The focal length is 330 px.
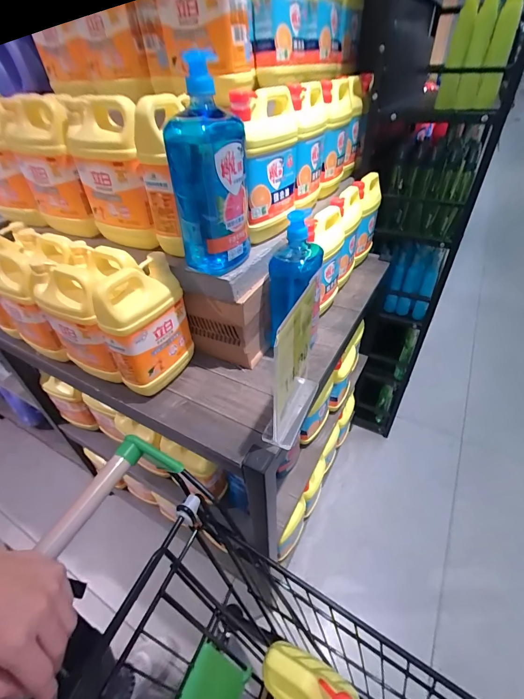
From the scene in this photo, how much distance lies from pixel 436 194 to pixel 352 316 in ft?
1.486

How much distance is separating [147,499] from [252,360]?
80.2cm

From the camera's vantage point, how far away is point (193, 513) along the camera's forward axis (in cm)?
42.0

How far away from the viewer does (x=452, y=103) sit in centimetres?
78.6

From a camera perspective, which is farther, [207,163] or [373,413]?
[373,413]

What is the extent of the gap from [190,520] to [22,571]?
17.2 centimetres

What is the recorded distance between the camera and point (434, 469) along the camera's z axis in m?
1.389

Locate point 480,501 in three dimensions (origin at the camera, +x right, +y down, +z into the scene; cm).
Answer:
(83.8, 58.4, 125.2)

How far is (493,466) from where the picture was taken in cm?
133.3

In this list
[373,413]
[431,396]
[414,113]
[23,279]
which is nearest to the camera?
[23,279]

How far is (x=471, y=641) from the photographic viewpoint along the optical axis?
100.1cm

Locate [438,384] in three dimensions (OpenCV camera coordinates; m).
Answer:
(0.948, 0.187, 1.752)

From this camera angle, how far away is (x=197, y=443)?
1.749 ft

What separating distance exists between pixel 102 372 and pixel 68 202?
1.080 feet

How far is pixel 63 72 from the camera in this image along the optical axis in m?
0.705

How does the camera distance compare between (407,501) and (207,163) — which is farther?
(407,501)

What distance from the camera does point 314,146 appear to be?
63.7 centimetres

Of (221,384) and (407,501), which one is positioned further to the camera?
(407,501)

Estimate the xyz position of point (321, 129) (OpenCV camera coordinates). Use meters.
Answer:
(0.117, -0.433, 0.641)

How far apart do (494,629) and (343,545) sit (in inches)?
19.01

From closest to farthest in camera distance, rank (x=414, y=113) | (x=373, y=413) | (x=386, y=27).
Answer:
1. (x=386, y=27)
2. (x=414, y=113)
3. (x=373, y=413)

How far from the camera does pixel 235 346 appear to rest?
626 mm

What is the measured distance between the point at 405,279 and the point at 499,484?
2.950 feet
